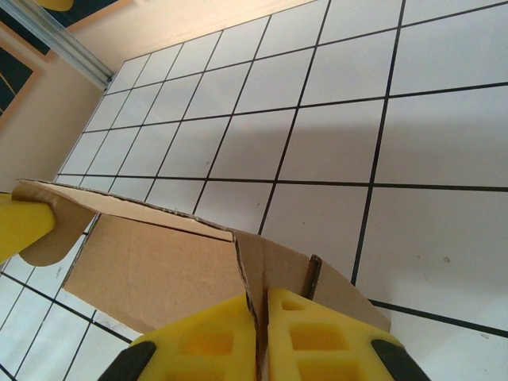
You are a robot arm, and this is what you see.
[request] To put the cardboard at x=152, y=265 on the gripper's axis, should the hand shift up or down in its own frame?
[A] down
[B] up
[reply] A
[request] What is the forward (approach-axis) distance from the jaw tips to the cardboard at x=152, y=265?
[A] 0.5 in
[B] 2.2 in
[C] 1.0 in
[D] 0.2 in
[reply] B
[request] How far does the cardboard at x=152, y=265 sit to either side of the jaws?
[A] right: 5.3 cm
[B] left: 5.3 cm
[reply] B
